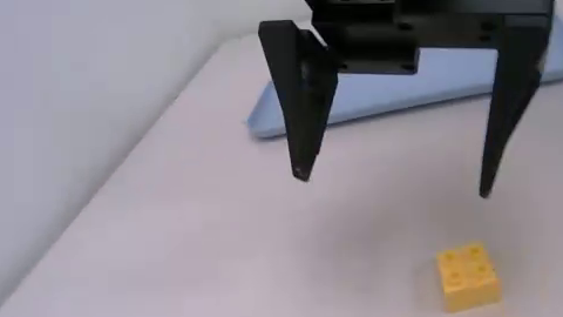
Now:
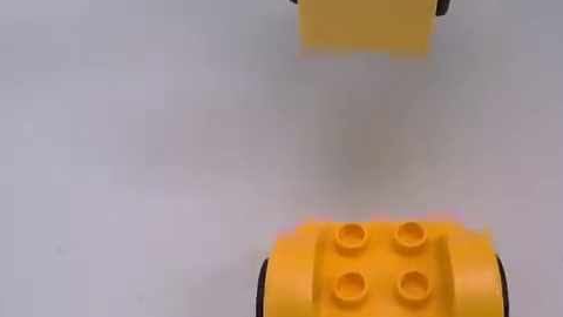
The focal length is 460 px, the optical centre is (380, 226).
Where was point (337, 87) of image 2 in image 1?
[435, 254]
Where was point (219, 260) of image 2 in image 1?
out of view
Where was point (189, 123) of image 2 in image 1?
[350, 295]
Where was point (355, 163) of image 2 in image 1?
[457, 309]
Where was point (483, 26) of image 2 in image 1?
[526, 187]
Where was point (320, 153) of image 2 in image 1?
[434, 305]
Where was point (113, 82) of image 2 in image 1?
[297, 273]
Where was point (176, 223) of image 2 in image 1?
out of view
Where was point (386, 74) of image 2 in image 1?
[465, 239]
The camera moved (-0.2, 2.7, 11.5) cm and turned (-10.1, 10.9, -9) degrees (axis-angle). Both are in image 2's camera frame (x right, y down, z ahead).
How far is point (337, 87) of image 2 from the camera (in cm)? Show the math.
Same point in image 1: (435, 254)
Lens distortion: small
Corrected for the turn = (435, 254) rotated by (10.1, -10.9, 9) degrees = (349, 174)
Disparity in y = 174 - 87 = 87 px
Pixels from centre = 174 - 226 = -52 px
Depth = (focal length * move down - pixels from centre * move ahead) / disparity = (460 * 2.7 - (-52) * 11.5) / 87 = (1242 - (-598)) / 87 = 1840 / 87 = 21.1 cm
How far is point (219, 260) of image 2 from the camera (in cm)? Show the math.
Same point in image 1: out of view, so can't triangulate
Estimated depth ≈ 14.9 cm
